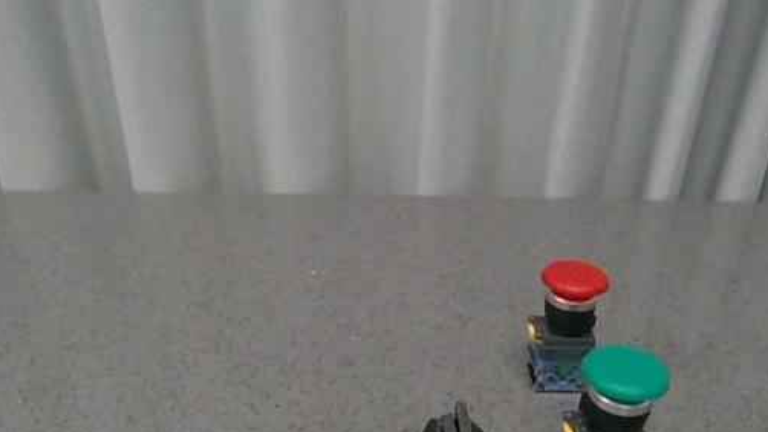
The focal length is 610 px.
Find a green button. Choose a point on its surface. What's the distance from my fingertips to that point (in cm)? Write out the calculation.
Where the fingertips would meet: pixel (438, 430), depth ≈ 10.2 cm
Green button: pixel (628, 376), depth ≈ 26.9 cm
Ahead = object depth − fingertip depth = 26.9 − 10.2 = 16.7 cm
Right of the fingertips ≈ 9.8 cm
Down from the fingertips ≈ 1.1 cm
Distance = √(ahead² + right² + down²) = √(16.7² + 9.8² + 1.1²) = 19.4 cm
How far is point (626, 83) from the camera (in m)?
0.64
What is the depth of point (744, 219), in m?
0.62
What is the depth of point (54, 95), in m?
0.64
